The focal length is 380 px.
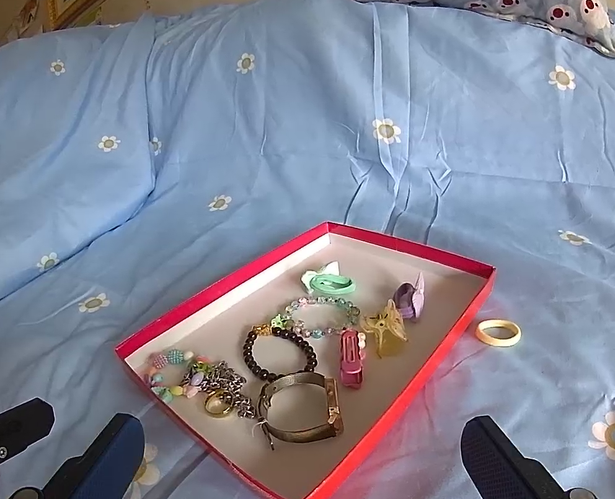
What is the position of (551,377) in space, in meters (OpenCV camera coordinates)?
(0.182, 0.088, 0.228)

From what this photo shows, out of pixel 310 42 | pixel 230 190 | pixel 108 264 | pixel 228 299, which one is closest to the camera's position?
pixel 228 299

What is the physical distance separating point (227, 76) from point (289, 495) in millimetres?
754

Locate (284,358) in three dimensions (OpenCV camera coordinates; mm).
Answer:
(-18, 86, 292)

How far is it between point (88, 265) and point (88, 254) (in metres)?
0.06

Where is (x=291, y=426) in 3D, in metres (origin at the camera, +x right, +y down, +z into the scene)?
(-0.010, 0.113, 0.227)

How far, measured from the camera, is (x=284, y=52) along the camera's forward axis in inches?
25.70

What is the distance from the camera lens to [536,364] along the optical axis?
24.3 cm

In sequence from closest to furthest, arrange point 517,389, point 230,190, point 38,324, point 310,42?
point 517,389 → point 38,324 → point 310,42 → point 230,190

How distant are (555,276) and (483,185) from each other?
9.16 inches

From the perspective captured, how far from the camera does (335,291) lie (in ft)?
1.17

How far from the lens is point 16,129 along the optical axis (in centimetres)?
63.3

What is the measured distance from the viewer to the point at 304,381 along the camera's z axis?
26.2 centimetres

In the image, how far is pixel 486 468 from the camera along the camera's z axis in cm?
7.7

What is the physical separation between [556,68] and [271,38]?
1.688 ft

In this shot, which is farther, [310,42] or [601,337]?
[310,42]

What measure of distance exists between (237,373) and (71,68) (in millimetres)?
929

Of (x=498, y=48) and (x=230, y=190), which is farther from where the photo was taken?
(x=230, y=190)

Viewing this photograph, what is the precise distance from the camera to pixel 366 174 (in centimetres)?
60.0

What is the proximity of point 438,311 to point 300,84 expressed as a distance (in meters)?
0.49

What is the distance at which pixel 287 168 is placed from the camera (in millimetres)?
661

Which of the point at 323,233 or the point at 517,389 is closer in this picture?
the point at 517,389

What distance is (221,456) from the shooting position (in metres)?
0.18
